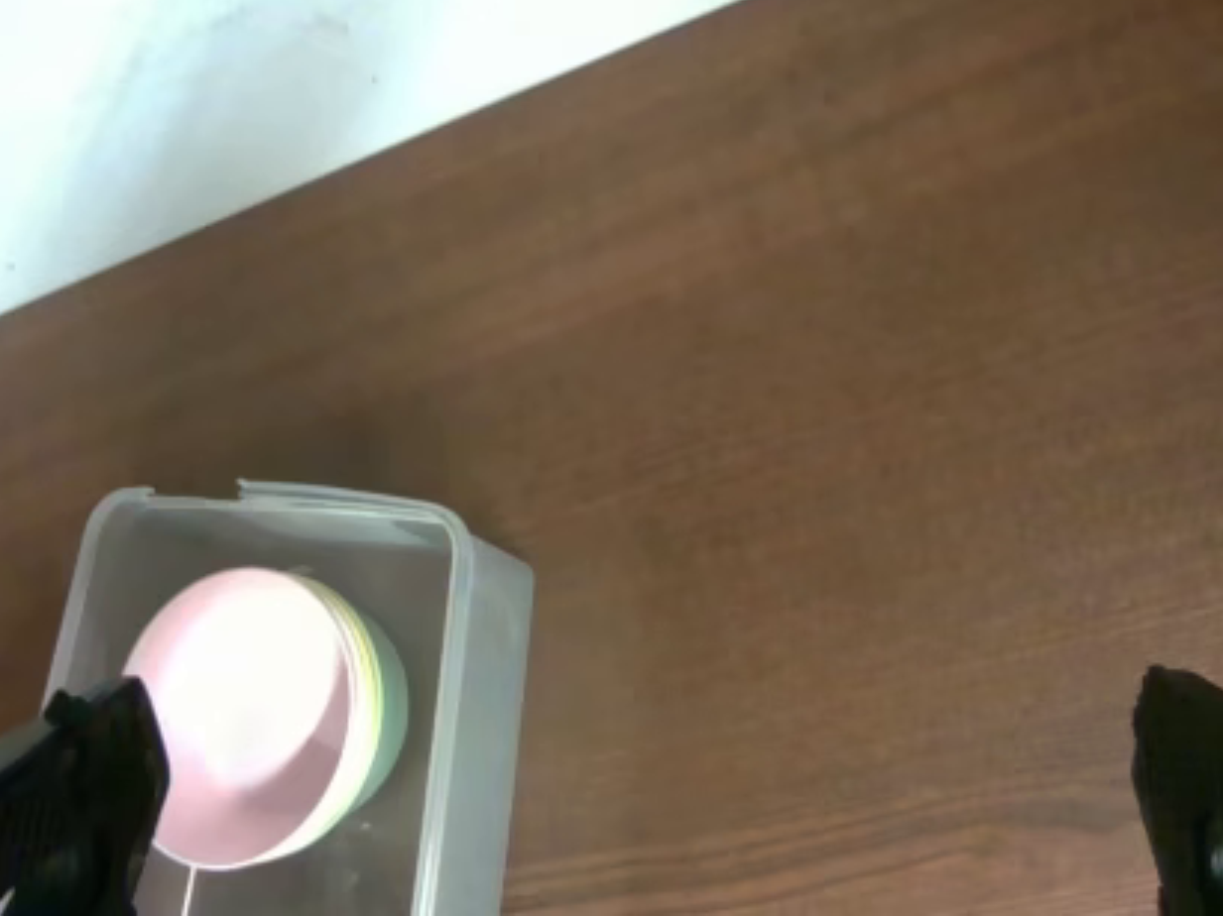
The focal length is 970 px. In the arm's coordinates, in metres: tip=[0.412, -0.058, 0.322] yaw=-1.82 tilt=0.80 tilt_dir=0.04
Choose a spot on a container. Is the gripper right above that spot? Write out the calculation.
Container: at (450, 765)
Where the gripper would land: (861, 716)
Offset right in the picture ≈ -0.144 m
Offset up in the picture ≈ -0.018 m
Picture right, in the arm's axes = (cos(yaw), sin(yaw)) = (cos(-1.82), sin(-1.82)) = (-0.247, -0.969)
Picture up, in the arm's axes = (-sin(yaw), cos(yaw)) = (0.969, -0.247)
Move = offset right * picture right + offset up * picture up = -0.144 * (-0.247, -0.969) + (-0.018) * (0.969, -0.247) = (0.018, 0.144) m
Target = tip + move = (0.412, -0.058) + (0.018, 0.144) = (0.430, 0.086) m
Distance to move = sqrt(0.018^2 + 0.144^2) = 0.145 m
Lined up (within 0.02 m)? 0.145 >= 0.02, so no
